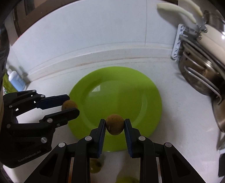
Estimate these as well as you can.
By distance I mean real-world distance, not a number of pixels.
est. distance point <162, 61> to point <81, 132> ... 357 millimeters
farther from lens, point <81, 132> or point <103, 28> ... point <103, 28>
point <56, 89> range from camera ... 265 millimeters
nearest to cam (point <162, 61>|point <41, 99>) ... point <41, 99>
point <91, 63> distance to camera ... 329 millimeters
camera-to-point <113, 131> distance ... 105 millimeters
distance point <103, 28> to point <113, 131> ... 294 millimeters
